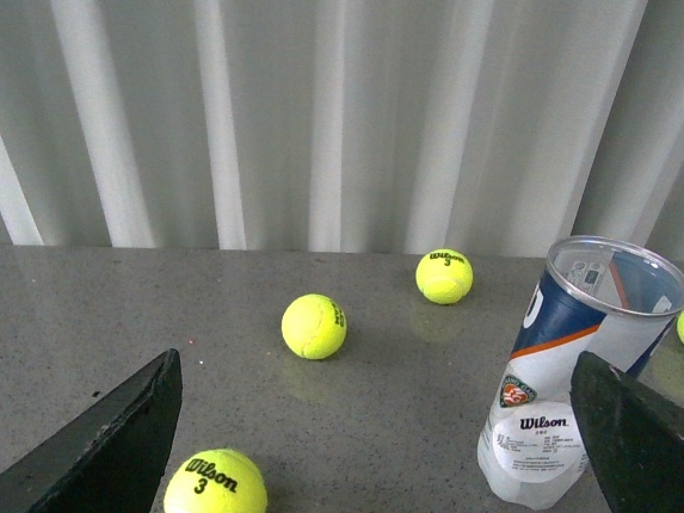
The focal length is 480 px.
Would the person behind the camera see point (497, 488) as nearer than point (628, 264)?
No

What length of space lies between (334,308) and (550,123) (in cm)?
38.8

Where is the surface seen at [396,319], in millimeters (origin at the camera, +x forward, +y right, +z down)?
(574, 66, 75)

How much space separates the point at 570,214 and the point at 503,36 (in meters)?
0.260

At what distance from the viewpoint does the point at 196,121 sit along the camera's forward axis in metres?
0.620

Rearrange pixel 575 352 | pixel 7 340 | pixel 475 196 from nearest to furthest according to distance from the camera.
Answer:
pixel 575 352 < pixel 7 340 < pixel 475 196

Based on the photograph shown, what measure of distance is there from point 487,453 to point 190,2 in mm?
552

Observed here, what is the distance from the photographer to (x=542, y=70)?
604 mm

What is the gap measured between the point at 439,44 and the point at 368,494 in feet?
1.644

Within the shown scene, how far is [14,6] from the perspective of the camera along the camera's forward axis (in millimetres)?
539

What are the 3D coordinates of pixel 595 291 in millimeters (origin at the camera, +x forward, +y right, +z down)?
(314, 166, 23)

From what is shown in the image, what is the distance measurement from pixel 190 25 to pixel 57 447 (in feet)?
1.923

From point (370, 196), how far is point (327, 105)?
0.467 ft

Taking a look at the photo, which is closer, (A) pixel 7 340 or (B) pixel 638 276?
(B) pixel 638 276

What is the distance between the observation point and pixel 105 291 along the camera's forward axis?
584 mm

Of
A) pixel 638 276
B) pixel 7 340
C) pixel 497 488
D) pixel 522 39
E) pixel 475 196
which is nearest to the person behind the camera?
pixel 638 276

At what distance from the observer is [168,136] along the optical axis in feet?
2.079

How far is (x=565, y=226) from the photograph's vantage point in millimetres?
685

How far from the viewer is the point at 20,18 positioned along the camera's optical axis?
547mm

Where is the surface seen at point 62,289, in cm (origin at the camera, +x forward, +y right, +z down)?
(58.3, -35.0, 4.1)

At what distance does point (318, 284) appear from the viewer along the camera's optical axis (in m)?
0.629

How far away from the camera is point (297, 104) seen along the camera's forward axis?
61.4cm

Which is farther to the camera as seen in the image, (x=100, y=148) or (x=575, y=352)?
(x=100, y=148)
